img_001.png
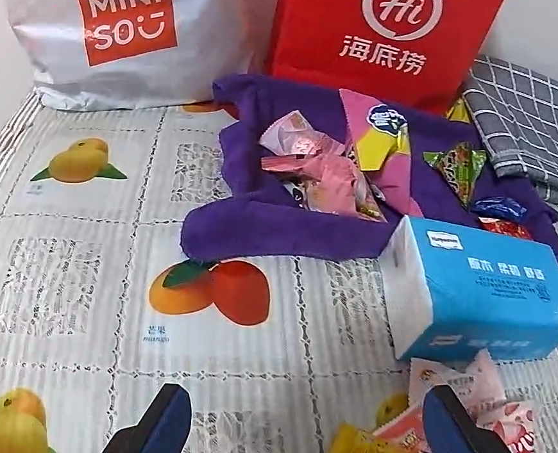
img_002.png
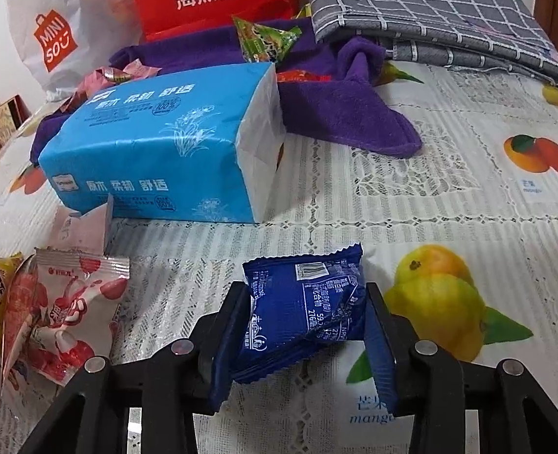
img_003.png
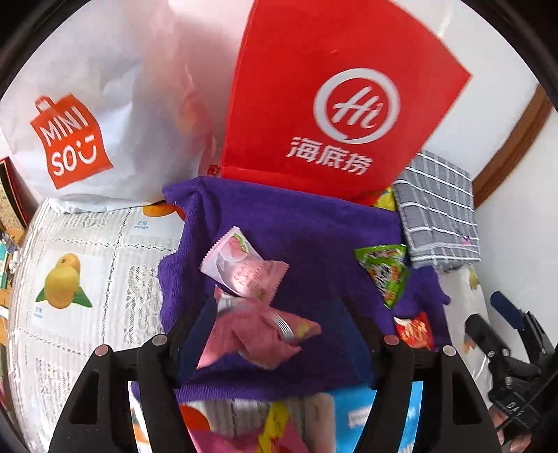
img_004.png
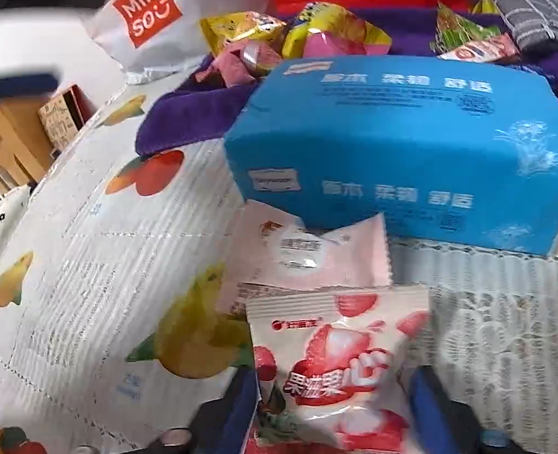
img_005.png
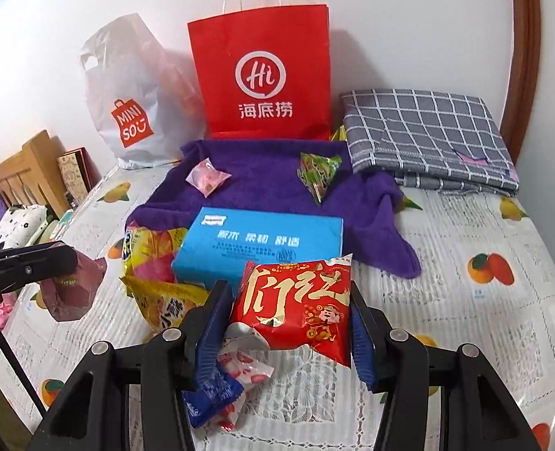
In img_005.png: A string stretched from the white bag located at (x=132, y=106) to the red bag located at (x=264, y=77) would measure 25.4 cm.
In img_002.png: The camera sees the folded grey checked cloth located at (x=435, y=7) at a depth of 27.5 cm.
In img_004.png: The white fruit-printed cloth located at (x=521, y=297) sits 11.6 cm from the camera.
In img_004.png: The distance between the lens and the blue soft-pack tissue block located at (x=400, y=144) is 11.8 cm.
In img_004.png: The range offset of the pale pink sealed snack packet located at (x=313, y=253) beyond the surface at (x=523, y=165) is 3.5 cm.
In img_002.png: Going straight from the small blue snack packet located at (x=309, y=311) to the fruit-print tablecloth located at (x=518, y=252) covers 12.0 cm.
